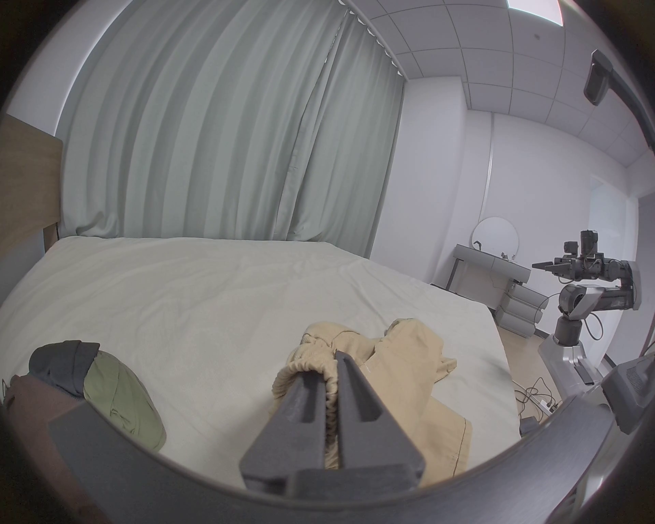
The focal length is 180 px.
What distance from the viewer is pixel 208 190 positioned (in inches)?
34.27

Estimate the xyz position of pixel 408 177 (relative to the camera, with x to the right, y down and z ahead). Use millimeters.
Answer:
(990, -1035, 1916)

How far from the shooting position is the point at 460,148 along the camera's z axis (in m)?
1.699

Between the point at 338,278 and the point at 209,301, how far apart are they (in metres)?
0.530

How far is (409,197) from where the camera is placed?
194.3 cm

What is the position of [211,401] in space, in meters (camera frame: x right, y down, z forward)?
(-0.159, 0.191, 0.176)

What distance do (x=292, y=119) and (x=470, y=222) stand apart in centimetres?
247.7

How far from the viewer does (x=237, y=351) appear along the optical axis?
0.912ft

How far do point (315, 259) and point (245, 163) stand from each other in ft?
2.439

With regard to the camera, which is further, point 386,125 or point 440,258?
point 440,258

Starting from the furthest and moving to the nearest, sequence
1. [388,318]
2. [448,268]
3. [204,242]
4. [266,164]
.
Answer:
[448,268] → [266,164] → [204,242] → [388,318]

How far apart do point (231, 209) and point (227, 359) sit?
101.5 centimetres

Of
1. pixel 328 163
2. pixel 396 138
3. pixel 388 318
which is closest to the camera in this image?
pixel 388 318

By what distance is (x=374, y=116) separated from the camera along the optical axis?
1530 millimetres

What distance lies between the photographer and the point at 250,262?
0.728 meters

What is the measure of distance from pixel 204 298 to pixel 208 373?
0.765ft

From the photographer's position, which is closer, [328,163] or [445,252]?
[328,163]

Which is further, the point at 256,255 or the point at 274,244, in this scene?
the point at 274,244

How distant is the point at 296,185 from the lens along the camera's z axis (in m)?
1.237

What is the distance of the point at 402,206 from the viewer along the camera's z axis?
1.999 metres

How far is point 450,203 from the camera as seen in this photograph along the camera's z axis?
1874mm

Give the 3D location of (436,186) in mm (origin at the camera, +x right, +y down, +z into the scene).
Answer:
(1269, -890, 1765)

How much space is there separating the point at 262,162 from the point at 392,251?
1727mm
